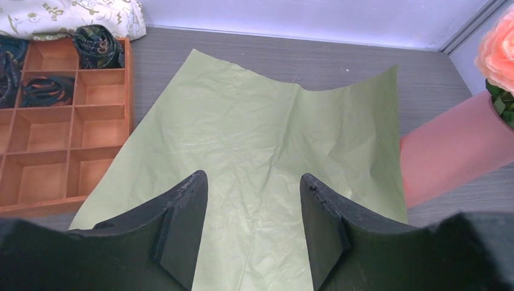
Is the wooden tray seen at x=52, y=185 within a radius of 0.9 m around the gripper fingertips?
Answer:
Yes.
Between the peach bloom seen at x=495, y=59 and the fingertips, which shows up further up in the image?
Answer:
The peach bloom seen at x=495, y=59.
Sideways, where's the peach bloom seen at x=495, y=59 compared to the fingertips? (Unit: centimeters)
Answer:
Right 19.6 cm.
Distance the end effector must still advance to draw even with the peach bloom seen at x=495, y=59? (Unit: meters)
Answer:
About 0.107 m.
